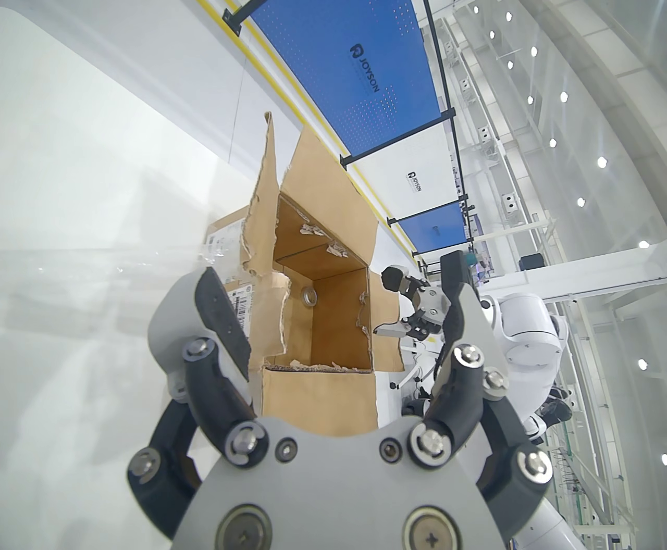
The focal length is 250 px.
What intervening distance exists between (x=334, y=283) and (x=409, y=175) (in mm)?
2752

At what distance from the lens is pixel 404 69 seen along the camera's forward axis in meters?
1.864

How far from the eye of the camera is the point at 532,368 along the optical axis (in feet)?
1.227

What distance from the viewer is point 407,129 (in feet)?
7.806

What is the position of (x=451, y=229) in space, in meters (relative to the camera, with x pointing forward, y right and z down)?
(3.968, 1.792, -0.729)

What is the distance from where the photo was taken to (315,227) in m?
0.414

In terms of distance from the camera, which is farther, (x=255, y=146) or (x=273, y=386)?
(x=255, y=146)

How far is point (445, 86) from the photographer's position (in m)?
2.047

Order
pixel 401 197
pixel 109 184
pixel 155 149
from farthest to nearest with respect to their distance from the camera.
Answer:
pixel 401 197
pixel 155 149
pixel 109 184

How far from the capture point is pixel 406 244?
4.418 meters

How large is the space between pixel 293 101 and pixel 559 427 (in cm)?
750.4

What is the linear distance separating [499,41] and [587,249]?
16.097 ft

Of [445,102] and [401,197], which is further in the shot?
[401,197]

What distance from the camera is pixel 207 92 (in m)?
1.265

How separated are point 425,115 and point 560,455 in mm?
6988

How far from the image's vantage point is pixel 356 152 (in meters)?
2.676

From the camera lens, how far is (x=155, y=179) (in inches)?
13.98

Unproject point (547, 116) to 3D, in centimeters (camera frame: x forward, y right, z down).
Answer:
(481.5, 434.0, -330.5)

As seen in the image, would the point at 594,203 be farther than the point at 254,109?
Yes

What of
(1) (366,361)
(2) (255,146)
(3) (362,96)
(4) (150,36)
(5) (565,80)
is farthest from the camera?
(5) (565,80)

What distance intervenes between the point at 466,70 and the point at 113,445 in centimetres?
709.9

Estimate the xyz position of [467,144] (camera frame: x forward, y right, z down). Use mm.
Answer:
(5140, 2699, -2768)

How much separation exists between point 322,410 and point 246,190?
43.7 cm
